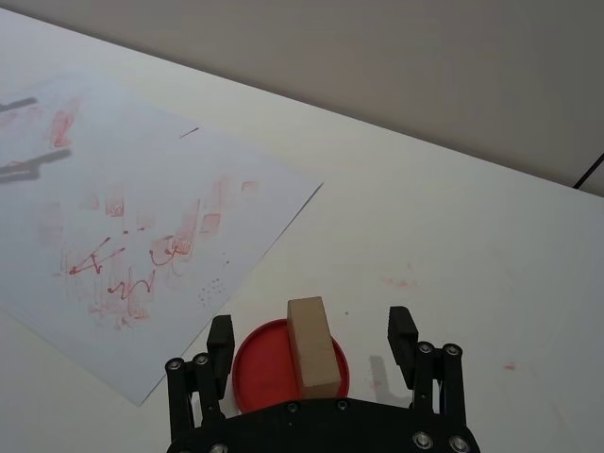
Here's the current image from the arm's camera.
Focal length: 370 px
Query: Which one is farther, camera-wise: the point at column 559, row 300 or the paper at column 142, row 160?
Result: The paper at column 142, row 160
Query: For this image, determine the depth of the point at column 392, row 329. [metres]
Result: 0.171 m
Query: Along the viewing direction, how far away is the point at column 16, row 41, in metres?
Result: 0.400 m
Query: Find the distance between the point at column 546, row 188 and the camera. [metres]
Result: 0.346 m
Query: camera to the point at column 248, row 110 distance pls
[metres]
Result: 0.371 m
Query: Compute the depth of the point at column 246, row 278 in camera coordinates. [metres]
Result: 0.248 m
